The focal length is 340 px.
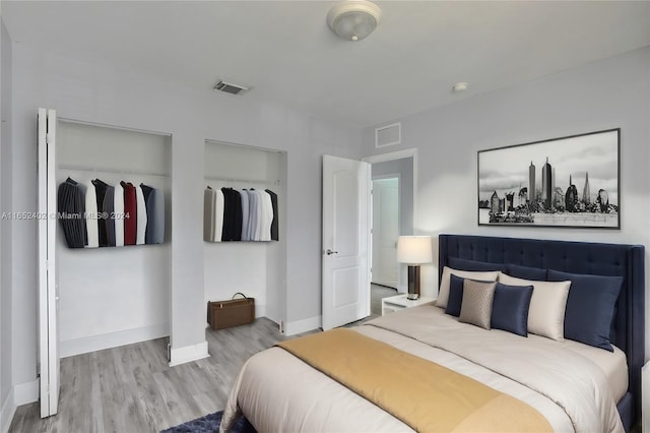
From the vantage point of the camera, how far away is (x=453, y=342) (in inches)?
84.8

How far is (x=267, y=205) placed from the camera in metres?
4.02

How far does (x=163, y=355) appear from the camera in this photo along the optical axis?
3275 millimetres

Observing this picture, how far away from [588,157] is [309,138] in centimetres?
266

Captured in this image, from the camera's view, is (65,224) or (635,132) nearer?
(635,132)

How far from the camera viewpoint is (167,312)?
12.4 feet

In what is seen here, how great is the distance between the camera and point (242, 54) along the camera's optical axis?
253 cm

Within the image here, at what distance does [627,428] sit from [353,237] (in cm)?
288

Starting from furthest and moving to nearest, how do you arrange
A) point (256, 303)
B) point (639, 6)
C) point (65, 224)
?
point (256, 303) → point (65, 224) → point (639, 6)

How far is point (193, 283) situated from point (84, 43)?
81.7 inches

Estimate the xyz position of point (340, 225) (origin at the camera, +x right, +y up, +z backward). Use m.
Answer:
(0.19, -0.11, -4.15)

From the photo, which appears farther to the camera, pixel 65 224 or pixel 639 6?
pixel 65 224

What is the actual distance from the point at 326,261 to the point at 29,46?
3.20m

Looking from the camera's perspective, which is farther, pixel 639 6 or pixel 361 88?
pixel 361 88

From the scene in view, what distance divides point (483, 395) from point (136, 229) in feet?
10.6

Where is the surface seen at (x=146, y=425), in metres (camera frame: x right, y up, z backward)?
(-1.16, -1.36, -2.19)

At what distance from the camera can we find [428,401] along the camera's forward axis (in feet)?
4.67

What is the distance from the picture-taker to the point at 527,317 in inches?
92.5

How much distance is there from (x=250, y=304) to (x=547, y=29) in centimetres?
386

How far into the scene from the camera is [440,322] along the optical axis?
2.54m

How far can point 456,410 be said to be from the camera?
137 cm

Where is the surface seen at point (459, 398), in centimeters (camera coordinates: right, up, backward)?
(58, -78, -145)

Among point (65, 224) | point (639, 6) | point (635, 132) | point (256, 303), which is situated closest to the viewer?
point (639, 6)
